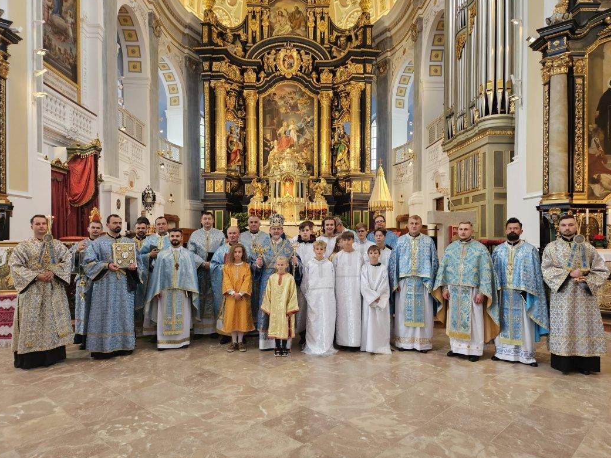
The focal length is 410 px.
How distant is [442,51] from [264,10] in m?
9.96

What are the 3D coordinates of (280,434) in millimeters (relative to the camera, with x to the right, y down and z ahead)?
(-195, 1590, 3193)

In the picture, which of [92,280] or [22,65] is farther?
[22,65]

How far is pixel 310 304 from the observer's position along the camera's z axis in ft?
18.3

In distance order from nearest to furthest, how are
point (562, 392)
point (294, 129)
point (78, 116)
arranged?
point (562, 392) → point (78, 116) → point (294, 129)

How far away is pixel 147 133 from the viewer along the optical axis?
611 inches

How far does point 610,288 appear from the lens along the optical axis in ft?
22.0

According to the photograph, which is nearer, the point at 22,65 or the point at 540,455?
the point at 540,455

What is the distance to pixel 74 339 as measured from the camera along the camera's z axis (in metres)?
5.77

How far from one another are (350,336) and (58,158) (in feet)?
25.9

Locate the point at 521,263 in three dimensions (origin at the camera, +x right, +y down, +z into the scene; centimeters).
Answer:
(266, 43, 506)

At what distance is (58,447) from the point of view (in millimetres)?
3028

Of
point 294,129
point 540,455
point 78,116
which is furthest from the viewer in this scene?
point 294,129

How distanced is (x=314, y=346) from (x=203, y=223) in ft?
8.39

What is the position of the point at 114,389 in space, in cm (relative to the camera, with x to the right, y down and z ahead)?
(-192, 161, 416)

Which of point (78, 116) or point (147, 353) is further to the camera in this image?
point (78, 116)

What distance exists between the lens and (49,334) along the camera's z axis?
16.1ft

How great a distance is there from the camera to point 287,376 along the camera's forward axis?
452cm

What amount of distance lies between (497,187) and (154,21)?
549 inches

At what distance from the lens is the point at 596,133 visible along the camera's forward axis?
783 centimetres

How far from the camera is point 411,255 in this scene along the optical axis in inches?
226

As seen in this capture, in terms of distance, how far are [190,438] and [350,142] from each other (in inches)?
725

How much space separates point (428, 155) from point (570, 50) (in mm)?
7612
